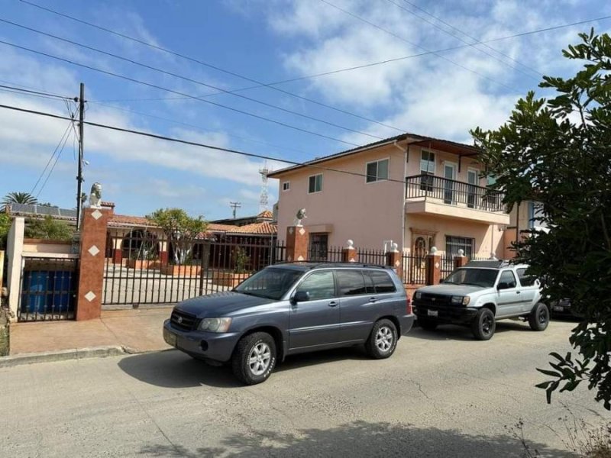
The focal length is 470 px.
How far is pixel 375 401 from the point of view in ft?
19.8

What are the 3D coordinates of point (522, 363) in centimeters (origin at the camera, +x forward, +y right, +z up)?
(861, 398, -248)

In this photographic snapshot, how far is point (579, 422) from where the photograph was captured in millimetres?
5465

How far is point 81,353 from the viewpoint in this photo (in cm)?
790

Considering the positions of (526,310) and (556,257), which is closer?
(556,257)

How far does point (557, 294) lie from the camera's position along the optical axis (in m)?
3.60

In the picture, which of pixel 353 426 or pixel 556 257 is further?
pixel 353 426

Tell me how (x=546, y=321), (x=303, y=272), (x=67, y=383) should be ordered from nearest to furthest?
(x=67, y=383)
(x=303, y=272)
(x=546, y=321)

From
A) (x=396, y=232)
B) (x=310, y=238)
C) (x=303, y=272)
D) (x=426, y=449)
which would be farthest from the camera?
(x=310, y=238)

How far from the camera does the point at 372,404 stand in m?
5.86

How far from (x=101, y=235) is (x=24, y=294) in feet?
6.67

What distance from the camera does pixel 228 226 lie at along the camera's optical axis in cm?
4378

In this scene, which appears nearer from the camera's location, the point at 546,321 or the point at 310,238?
the point at 546,321

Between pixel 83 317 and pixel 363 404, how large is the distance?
7.46 m

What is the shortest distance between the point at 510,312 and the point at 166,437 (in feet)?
32.7

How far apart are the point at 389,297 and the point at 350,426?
401 centimetres

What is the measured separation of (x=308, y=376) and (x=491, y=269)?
7233 millimetres

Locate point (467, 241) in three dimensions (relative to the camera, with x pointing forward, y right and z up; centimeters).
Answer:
(2434, 839, -65)

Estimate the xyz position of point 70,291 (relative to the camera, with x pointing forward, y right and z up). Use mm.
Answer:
(10859, -5443, -1460)

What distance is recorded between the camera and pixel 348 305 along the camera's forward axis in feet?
26.5

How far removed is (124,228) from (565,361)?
1317 inches

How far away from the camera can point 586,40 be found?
3.32m

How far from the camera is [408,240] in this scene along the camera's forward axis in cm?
2148
